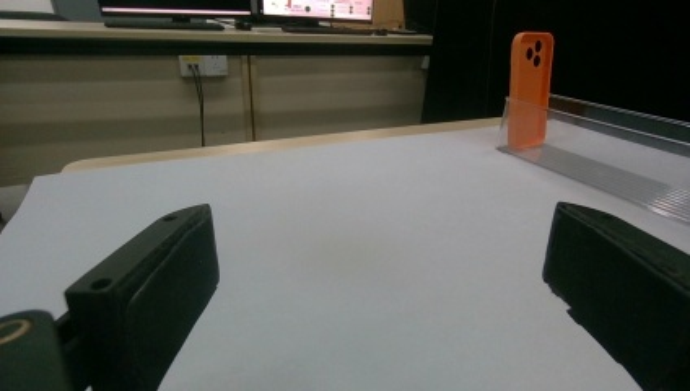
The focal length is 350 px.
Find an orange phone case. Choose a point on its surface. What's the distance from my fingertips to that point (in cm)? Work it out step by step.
Where the fingertips would meet: pixel (375, 219), depth ≈ 11.4 cm
Orange phone case: pixel (532, 44), depth ≈ 47.4 cm
Forward = object depth - fingertip depth = 47.4 - 11.4 = 36.0 cm
Right of the fingertips ≈ 24.3 cm
Down from the fingertips ≈ -21.1 cm
Straight-line distance = √(forward² + right² + down²) = √(36.0² + 24.3² + (-21.1)²) = 48.3 cm
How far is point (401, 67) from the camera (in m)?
1.79
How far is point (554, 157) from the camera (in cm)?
43.3
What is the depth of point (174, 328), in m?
0.07
